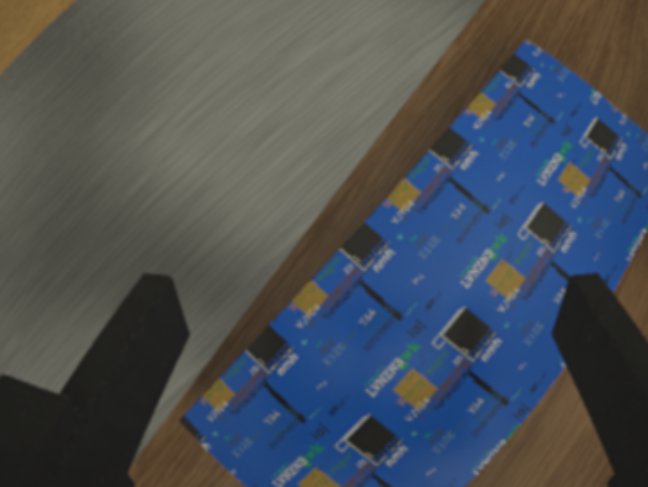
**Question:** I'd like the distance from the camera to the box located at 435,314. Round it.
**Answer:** approx. 16 cm

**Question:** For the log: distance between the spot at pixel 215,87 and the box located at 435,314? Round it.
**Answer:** approx. 17 cm

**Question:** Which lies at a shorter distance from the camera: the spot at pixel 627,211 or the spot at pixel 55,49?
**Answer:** the spot at pixel 627,211

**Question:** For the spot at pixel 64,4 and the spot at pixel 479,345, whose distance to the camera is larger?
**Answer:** the spot at pixel 64,4

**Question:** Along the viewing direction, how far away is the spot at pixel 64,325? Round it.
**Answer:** approx. 21 cm

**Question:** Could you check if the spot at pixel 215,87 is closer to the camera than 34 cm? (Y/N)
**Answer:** Y

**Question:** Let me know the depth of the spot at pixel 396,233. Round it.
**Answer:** approx. 17 cm

